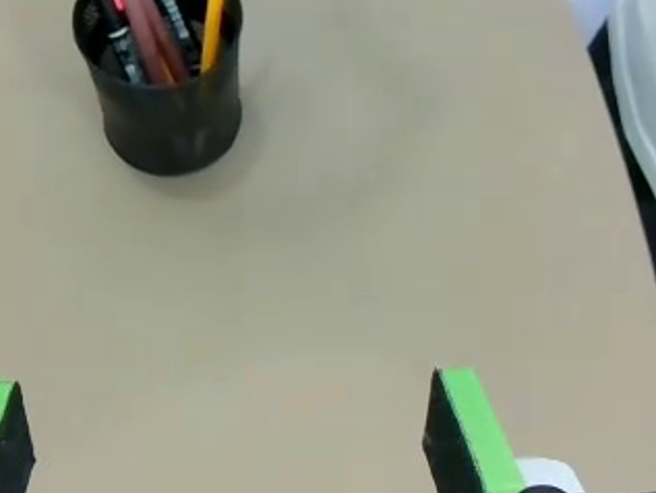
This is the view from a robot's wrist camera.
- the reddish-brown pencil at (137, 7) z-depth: 0.35 metres.
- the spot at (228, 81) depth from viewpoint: 0.37 metres.
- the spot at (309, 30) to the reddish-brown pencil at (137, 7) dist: 0.14 metres.
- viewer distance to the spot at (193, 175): 0.42 metres.
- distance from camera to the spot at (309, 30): 0.46 metres.
